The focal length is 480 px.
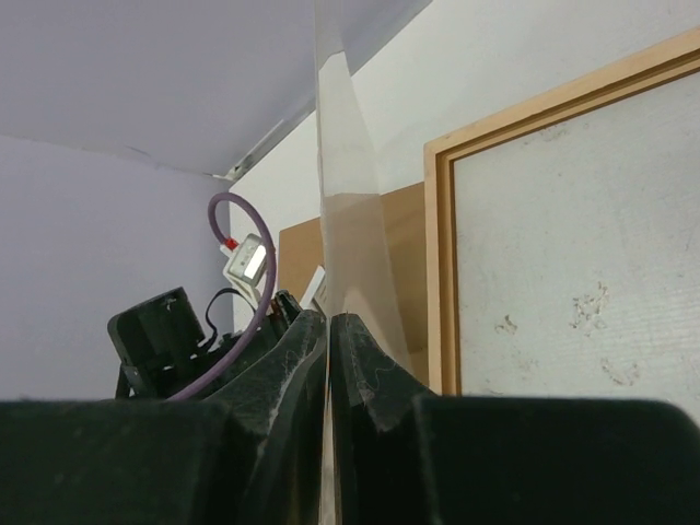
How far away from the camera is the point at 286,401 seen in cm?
7.7

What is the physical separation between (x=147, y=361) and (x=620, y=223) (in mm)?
381

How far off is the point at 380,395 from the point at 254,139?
77.6 cm

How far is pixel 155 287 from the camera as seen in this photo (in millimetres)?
777

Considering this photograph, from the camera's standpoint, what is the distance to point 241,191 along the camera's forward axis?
83.3 cm

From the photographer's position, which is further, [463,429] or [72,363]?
[72,363]

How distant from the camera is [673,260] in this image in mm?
305

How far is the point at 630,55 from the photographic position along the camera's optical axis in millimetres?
321

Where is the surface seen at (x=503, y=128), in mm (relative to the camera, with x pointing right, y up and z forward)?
(129, 113, 401)

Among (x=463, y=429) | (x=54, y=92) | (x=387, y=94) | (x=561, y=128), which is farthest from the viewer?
(x=54, y=92)

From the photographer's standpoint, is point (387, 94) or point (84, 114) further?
point (84, 114)

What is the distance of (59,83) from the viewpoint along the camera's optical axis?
61.8 centimetres

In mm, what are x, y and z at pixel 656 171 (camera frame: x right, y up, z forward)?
(204, 61, 317)

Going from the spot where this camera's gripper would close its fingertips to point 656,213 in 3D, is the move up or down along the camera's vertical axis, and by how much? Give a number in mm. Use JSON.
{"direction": "up", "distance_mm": 50}

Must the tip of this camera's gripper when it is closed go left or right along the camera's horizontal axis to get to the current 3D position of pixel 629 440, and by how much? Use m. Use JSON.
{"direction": "right", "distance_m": 0.025}

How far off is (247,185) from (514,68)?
51.8 cm

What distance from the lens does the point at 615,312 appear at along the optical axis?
33.0cm

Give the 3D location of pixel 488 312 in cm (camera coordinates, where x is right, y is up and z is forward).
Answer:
(11.8, -4.3, 41.0)

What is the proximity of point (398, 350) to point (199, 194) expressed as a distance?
21.96 inches

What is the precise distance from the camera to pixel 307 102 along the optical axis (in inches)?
27.54

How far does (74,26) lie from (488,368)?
22.86 inches

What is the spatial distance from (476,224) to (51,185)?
649 millimetres

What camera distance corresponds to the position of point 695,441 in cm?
3.2

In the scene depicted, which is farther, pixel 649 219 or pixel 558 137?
pixel 558 137

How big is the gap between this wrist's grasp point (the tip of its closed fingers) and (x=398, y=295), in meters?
0.348

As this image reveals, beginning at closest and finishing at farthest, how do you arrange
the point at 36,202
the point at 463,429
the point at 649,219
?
the point at 463,429, the point at 649,219, the point at 36,202

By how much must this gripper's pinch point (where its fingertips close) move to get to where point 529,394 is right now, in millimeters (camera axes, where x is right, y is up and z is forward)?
(147, -85, 223)
